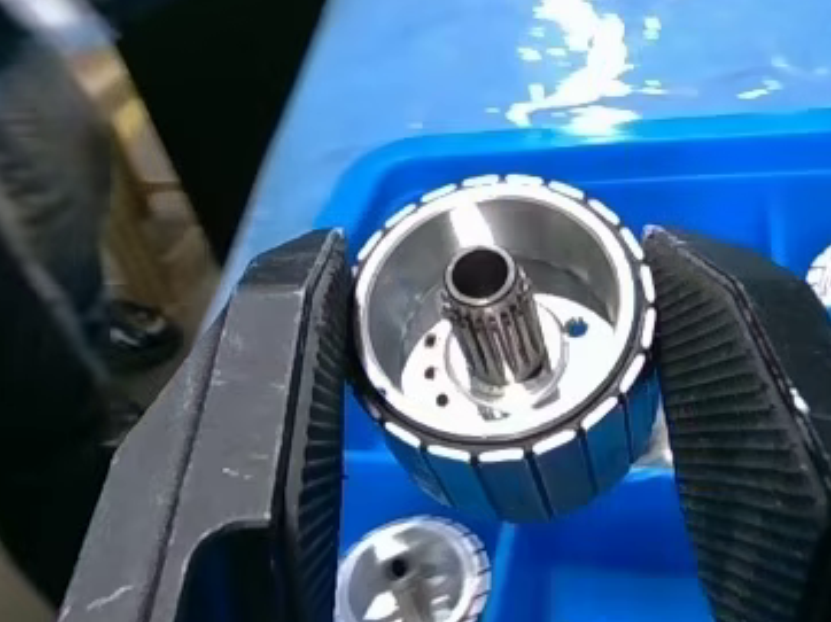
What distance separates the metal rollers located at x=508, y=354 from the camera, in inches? 3.5
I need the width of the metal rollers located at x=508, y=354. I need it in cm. 2.9
